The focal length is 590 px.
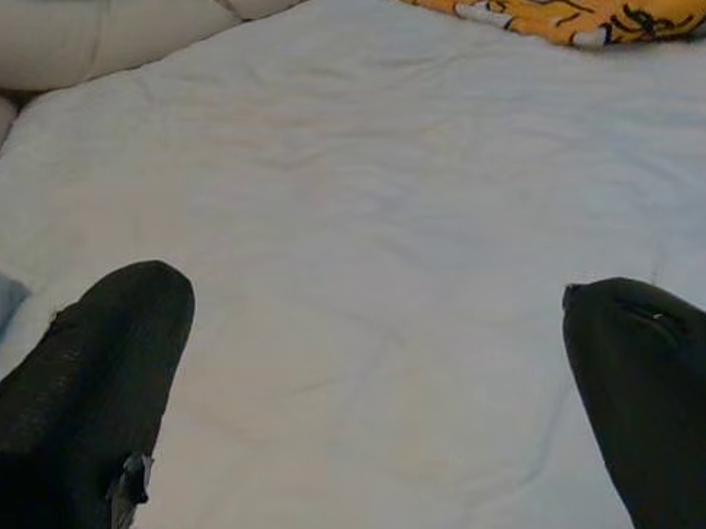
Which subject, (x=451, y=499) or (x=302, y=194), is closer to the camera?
(x=451, y=499)

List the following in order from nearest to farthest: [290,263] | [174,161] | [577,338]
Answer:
1. [577,338]
2. [290,263]
3. [174,161]

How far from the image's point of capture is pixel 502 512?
11.63 inches

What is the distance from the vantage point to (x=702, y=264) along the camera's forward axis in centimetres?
38.8

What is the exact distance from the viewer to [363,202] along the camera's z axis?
526mm

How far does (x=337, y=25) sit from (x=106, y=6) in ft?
1.483

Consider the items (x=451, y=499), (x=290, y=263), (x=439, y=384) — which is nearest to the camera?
(x=451, y=499)

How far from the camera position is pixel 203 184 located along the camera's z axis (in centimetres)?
62.2

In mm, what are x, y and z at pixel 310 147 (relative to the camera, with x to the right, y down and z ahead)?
(-46, -126, 635)

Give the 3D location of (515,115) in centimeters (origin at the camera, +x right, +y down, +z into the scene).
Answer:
(16.0, -14.7, 58.7)

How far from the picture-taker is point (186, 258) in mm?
516

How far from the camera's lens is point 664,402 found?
76 millimetres

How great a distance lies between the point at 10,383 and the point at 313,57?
33.65 inches

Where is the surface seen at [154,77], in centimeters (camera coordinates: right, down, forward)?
(-32.8, -30.8, 95.8)

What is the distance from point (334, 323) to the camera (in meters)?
0.413

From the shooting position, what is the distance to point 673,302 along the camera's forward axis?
84mm

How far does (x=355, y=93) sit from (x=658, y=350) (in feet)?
2.240

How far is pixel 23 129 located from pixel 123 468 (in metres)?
0.997

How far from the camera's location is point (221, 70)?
90.6cm

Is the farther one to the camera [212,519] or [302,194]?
[302,194]

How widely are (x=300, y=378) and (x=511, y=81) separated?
43.4 centimetres

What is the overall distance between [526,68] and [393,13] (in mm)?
346

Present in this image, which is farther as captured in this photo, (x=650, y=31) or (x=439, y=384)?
(x=650, y=31)
